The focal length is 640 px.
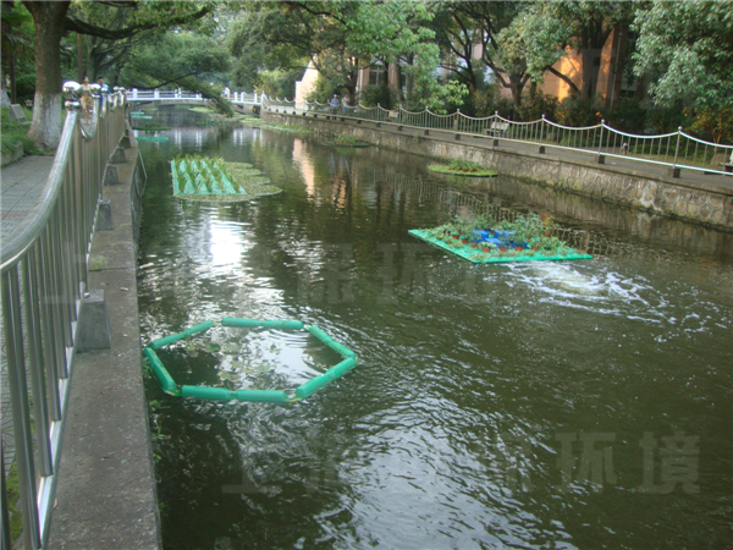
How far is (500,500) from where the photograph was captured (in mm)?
3750

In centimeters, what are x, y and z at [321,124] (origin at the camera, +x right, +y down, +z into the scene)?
(-248, -838, 3547)

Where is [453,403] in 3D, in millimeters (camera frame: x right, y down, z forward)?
(663, 979, 4848)

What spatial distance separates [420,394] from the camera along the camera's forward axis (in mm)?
4965

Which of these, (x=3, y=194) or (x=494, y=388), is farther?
(x=3, y=194)

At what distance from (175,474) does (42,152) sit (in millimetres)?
12624

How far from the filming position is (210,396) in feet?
15.4

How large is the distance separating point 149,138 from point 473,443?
24.9m

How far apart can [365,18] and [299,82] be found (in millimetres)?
34357

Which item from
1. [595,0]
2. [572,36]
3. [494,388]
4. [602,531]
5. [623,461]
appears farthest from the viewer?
[572,36]

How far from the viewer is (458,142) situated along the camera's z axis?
21734 mm

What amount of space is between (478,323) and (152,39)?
2897 cm

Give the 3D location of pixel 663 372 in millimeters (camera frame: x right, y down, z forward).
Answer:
(2582, 843, 5539)

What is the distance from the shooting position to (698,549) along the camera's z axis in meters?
3.40

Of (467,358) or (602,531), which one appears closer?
(602,531)

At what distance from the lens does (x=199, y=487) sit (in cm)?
373

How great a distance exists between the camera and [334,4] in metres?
18.0

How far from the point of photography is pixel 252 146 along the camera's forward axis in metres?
25.4

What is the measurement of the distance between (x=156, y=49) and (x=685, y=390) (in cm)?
4067

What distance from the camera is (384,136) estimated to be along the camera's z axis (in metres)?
27.3

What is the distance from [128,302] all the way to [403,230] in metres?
6.54

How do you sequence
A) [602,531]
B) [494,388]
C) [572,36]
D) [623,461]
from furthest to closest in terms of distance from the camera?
[572,36] → [494,388] → [623,461] → [602,531]

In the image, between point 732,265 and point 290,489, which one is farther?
point 732,265
